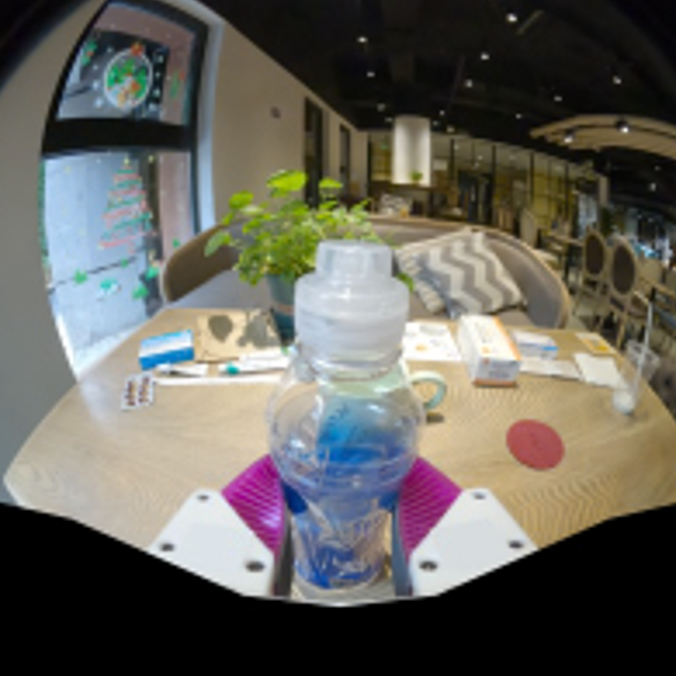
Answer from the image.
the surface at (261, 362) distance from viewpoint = 0.48 meters.
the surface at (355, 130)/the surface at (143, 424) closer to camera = The surface at (143, 424).
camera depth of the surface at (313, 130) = 3.54 meters.
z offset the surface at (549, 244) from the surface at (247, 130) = 2.36 meters.
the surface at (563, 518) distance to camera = 0.20 meters.
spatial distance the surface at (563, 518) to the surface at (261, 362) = 0.48 meters.
